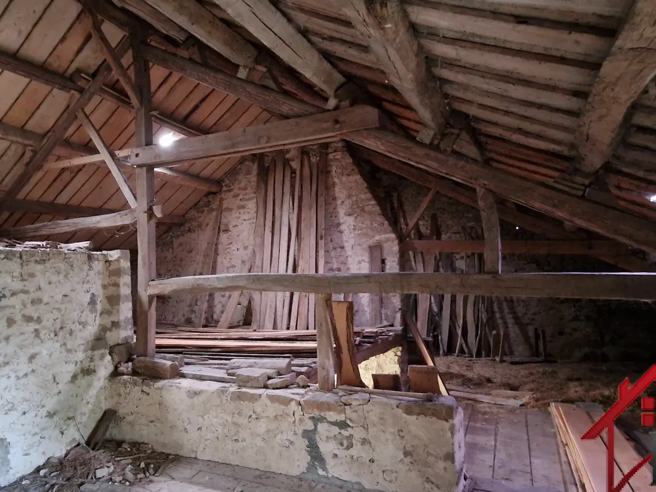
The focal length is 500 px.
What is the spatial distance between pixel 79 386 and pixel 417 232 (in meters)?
6.21

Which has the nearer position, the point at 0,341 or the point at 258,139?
the point at 0,341

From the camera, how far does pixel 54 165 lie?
561 cm

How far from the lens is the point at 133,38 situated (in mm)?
4774

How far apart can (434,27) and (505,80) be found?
22.4 inches

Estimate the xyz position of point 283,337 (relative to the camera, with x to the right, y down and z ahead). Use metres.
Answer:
(-0.55, 1.06, 5.74)

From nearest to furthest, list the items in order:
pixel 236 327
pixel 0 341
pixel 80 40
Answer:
pixel 0 341
pixel 80 40
pixel 236 327

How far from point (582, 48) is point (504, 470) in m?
3.82

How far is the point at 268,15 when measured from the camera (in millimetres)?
2758

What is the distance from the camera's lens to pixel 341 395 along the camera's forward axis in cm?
344

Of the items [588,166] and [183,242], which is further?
[183,242]

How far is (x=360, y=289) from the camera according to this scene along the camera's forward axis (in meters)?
3.57

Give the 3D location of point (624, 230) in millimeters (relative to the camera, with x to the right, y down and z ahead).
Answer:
(1625, -86, 3143)

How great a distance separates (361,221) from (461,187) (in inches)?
61.7

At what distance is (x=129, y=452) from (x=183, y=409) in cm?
55

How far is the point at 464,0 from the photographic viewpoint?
2185mm

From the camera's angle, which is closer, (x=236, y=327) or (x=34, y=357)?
(x=34, y=357)

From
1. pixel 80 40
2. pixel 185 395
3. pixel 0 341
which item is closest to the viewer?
pixel 0 341

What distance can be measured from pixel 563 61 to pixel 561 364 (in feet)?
23.4

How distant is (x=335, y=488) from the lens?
3363 millimetres

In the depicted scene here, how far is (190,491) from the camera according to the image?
319 centimetres

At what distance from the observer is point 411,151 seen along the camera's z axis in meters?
3.45

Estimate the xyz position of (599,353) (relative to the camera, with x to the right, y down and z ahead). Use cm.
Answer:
(419, 171, 874)
